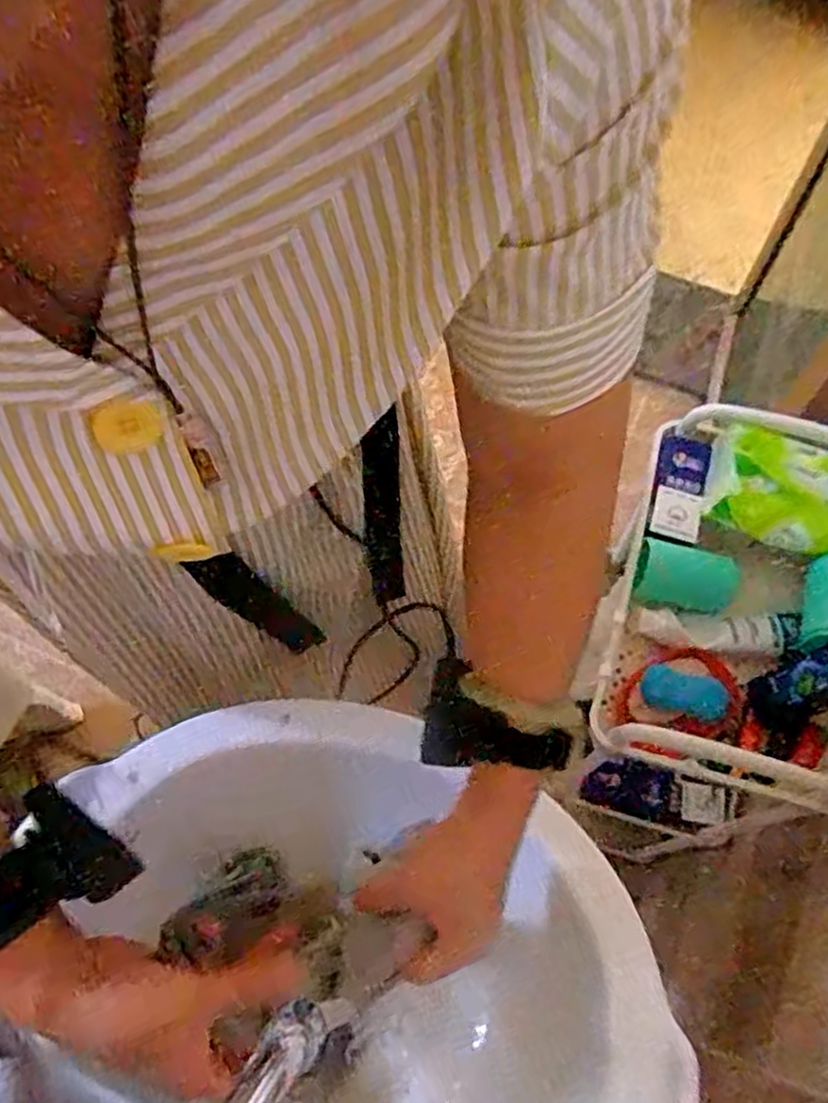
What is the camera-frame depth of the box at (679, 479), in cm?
74.8
